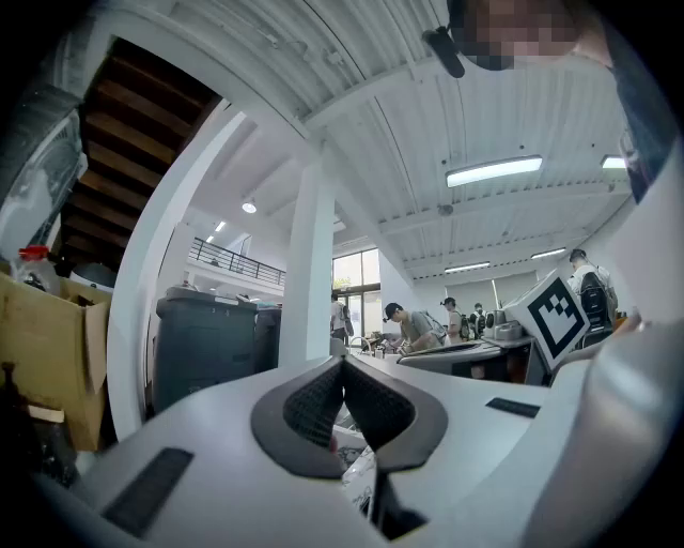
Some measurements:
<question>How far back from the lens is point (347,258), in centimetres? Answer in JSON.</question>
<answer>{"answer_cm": 703.2}</answer>
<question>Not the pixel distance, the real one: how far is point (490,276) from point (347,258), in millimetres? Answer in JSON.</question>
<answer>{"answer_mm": 5460}</answer>
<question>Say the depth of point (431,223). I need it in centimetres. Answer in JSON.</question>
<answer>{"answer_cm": 223.7}</answer>
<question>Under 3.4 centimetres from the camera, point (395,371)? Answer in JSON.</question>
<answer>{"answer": false}</answer>
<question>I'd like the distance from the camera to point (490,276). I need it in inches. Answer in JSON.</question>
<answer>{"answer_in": 165.0}</answer>
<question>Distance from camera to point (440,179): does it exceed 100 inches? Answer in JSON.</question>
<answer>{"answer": false}</answer>
